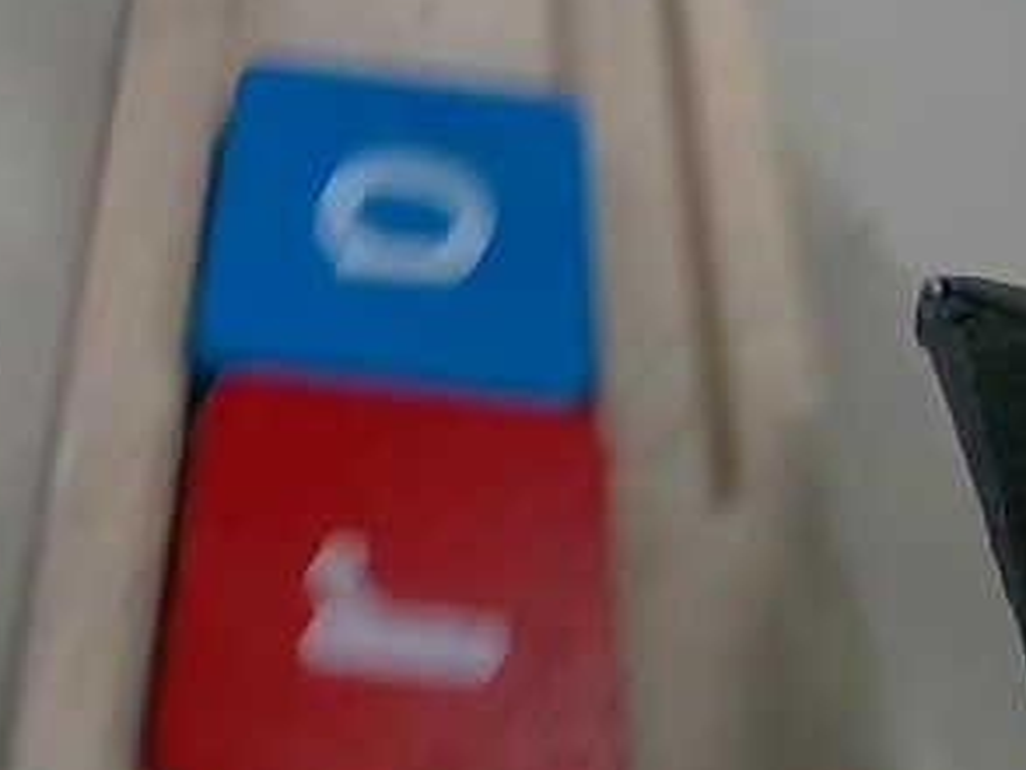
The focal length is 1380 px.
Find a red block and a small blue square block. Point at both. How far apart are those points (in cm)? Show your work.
Red block: at (386, 610), depth ≈ 9.8 cm
Small blue square block: at (400, 229), depth ≈ 11.5 cm
Offset in the image plane ≈ 2.8 cm
Depth offset = 11.5 - 9.8 = 1.7 cm
Total distance = √(offset in the image plane² + depth offset²) = √(2.8² + 1.7²) = 3.3 cm
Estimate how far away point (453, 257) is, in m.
0.114
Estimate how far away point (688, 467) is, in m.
0.117
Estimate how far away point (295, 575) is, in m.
0.098
